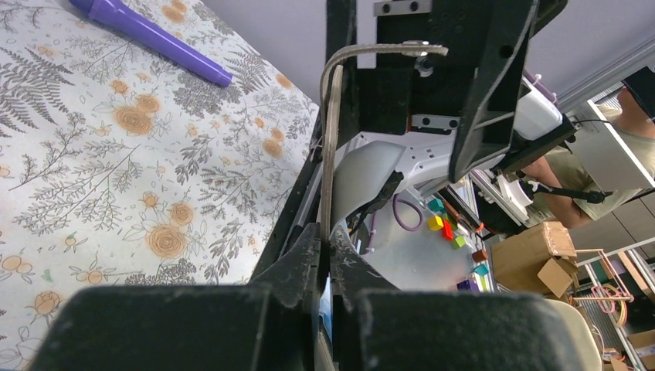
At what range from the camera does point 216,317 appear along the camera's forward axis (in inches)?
1.27

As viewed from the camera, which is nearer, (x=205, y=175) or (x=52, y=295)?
(x=52, y=295)

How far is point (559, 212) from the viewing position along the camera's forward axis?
138.6cm

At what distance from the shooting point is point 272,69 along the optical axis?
0.725 metres

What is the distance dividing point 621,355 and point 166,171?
3949mm

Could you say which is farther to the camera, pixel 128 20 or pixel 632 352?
pixel 632 352

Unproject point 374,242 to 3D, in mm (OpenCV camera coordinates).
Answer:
(86, 101, 635)

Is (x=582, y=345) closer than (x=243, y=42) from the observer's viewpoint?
No

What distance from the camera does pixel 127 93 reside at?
44.2 cm

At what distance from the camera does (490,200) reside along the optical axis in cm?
133.8

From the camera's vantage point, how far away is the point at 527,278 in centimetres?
288.8

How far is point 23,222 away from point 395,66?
0.352m

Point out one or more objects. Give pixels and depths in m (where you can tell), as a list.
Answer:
- purple pen (151, 39): 0.496 m
- taupe wallet (332, 147)

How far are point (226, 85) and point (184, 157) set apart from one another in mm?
185

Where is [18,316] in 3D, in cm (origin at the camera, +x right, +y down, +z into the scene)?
(-24.9, 10.2, 26.4)

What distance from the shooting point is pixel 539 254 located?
9.155 ft

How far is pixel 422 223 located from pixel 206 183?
523 mm

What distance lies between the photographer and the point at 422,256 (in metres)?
0.726
